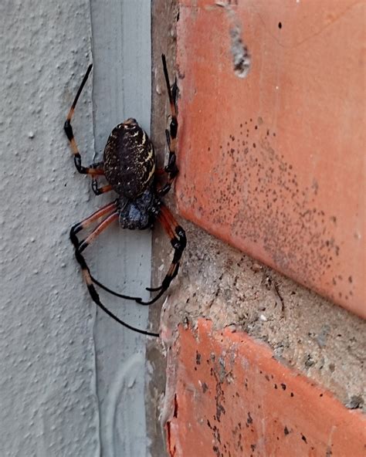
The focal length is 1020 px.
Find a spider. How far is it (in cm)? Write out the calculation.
Pixel: (131, 193)
Edges: (127, 327), (161, 56)
Size in the image = √((161 − 127)² + (327 − 56)²) = 273 px
Actual size ≈ 5.4 cm
Depth = focal length × actual size ÷ size in the image = 1020 × 5.4 ÷ 273 = 20.2 cm
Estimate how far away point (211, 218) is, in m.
0.184
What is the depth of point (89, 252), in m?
0.207
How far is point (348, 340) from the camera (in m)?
0.161
